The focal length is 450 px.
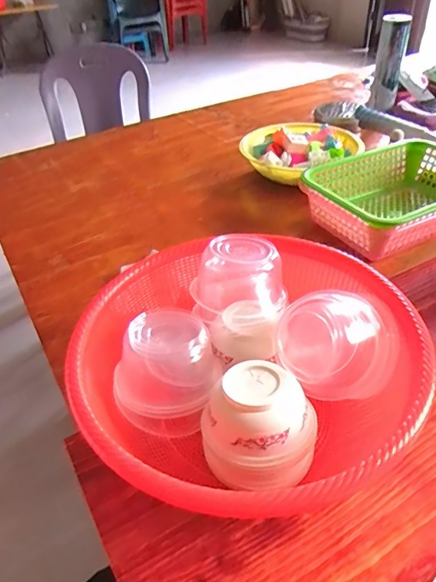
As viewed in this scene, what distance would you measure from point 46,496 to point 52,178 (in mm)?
722

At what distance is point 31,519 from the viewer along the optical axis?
97.2 cm

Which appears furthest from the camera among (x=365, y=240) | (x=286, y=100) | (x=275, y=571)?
(x=286, y=100)

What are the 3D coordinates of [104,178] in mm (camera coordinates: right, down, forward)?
(-262, -258, 1032)

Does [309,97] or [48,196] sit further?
[309,97]

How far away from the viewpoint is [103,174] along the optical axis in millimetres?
1044

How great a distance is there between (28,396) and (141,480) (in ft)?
3.176

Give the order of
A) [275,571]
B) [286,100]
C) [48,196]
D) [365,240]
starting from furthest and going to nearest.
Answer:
[286,100] → [48,196] → [365,240] → [275,571]

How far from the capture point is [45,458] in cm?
104.1

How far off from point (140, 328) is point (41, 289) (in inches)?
12.66

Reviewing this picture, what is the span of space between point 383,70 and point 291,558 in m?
1.182

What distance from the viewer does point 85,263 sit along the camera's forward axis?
77.8 centimetres

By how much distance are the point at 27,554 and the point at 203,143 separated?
3.381ft

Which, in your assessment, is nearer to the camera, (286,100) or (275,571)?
(275,571)

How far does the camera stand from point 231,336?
0.511 meters

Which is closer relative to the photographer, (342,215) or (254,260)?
(254,260)

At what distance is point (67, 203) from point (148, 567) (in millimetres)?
745

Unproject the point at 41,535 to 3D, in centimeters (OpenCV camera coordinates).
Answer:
(-38.4, 53.1, 96.1)

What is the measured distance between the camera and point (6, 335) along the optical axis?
4.556 ft

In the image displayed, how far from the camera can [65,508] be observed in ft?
3.260

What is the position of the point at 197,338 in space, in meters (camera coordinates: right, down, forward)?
(-0.021, 0.049, 0.458)

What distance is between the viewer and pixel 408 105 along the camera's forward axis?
1.183m

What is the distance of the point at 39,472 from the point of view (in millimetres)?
1022
